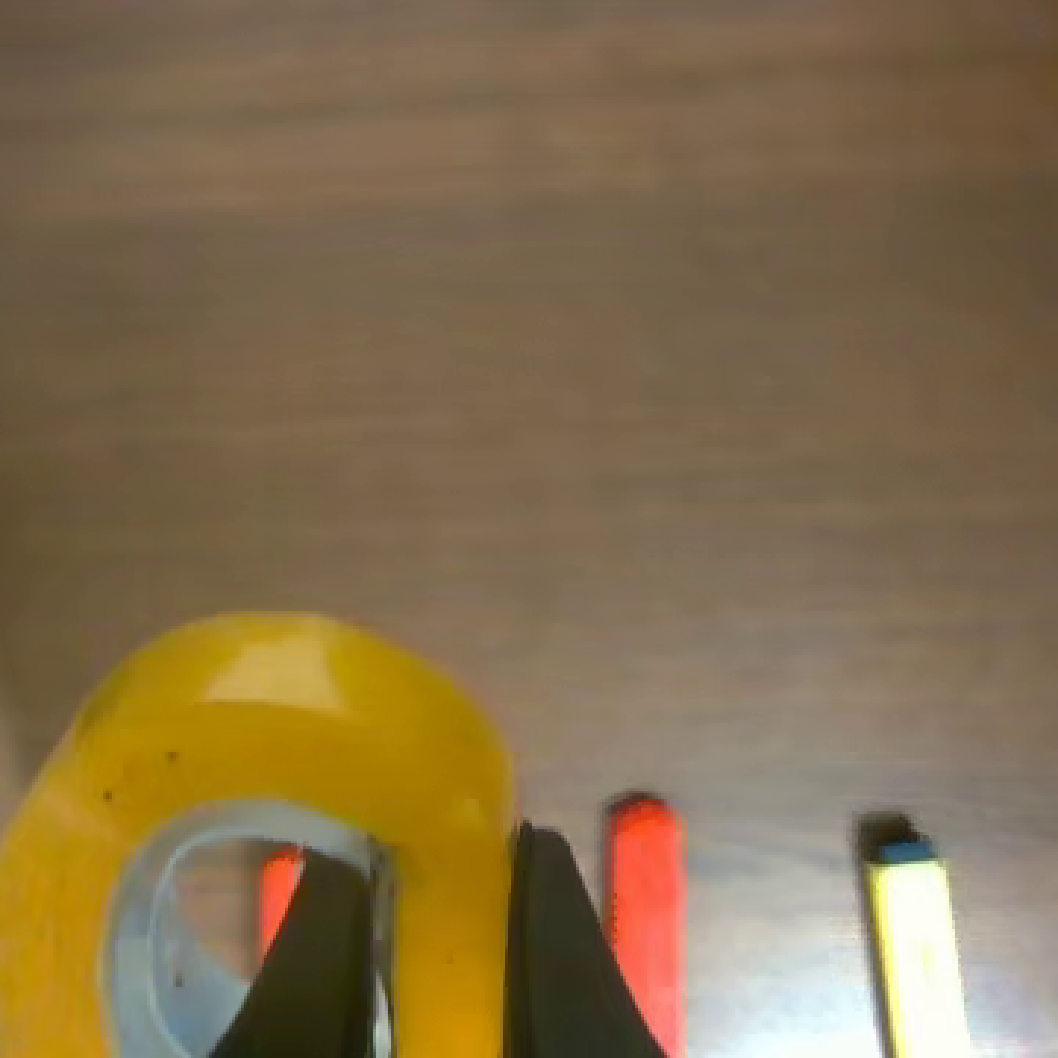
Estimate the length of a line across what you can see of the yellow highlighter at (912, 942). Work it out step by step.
Physical size ≈ 2.7 cm
Edge pixels: (877, 948), (953, 937)
Size in pixels = √((953 − 877)² + (948 − 937)²) = 77 px
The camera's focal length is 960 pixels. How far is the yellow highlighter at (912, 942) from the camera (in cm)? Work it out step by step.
Distance from the camera = focal length × physical size ÷ size in pixels = 960 × 2.7 ÷ 77 = 33.7 cm
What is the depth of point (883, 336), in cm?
38.0
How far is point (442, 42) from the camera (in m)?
0.390
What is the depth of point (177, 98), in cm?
38.8
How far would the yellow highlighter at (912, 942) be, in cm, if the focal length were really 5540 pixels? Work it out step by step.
Distance from the camera = focal length × physical size ÷ size in pixels = 5540 × 2.7 ÷ 77 = 194.3 cm
